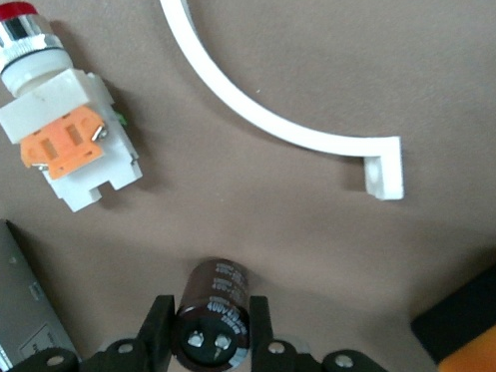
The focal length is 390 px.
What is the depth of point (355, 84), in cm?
16.8
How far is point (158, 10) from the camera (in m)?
0.166
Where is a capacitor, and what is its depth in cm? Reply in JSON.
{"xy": [215, 314], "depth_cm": 14.2}
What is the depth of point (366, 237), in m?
0.181
